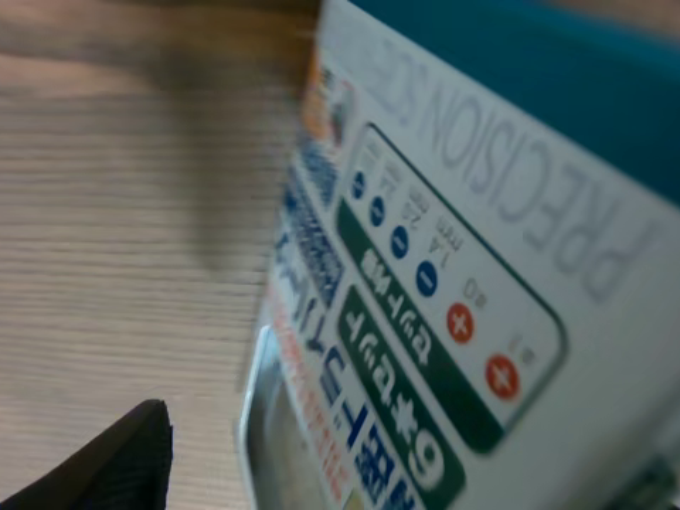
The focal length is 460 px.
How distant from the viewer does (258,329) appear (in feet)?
0.438

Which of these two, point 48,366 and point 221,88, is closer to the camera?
point 221,88

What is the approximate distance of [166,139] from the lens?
105 mm

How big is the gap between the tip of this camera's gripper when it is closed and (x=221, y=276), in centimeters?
5.2

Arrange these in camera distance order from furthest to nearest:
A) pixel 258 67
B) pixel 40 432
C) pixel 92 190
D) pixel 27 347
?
1. pixel 40 432
2. pixel 27 347
3. pixel 92 190
4. pixel 258 67

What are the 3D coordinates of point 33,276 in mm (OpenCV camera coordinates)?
(-89, 6, 133)

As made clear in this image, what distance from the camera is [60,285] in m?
0.134

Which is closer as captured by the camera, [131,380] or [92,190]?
[92,190]

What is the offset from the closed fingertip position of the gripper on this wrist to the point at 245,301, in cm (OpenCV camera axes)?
(-2.6, -2.1, 3.3)

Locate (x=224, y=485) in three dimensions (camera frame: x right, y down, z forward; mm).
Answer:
(-45, 90, 180)

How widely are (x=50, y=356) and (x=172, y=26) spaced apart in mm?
117

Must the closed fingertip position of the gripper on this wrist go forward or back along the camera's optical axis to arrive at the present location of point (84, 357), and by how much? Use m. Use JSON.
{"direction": "forward", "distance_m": 0.055}

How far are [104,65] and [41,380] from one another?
11.7cm

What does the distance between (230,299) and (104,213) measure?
39 millimetres

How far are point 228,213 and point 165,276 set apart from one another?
0.098ft

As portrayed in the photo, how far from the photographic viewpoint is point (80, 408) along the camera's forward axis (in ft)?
0.543

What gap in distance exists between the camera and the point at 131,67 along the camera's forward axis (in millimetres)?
97

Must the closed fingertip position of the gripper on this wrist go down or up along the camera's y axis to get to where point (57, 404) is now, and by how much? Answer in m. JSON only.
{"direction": "down", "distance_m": 0.020}

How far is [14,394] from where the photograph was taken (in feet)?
0.542

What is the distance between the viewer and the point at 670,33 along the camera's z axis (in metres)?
0.082

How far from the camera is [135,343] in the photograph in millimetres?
143

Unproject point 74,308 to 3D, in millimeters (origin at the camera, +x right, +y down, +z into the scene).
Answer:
(-80, 16, 138)

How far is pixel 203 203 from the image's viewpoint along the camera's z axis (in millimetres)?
113

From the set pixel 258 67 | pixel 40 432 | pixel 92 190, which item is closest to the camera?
pixel 258 67

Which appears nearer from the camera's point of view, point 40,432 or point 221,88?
point 221,88

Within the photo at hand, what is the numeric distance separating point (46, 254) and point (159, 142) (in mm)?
53
